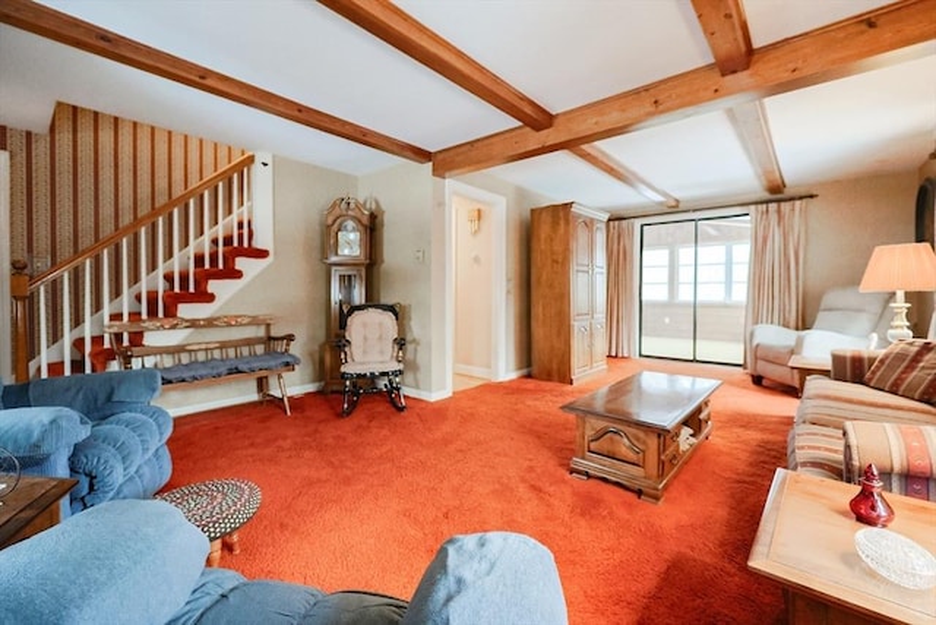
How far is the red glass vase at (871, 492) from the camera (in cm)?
102.4
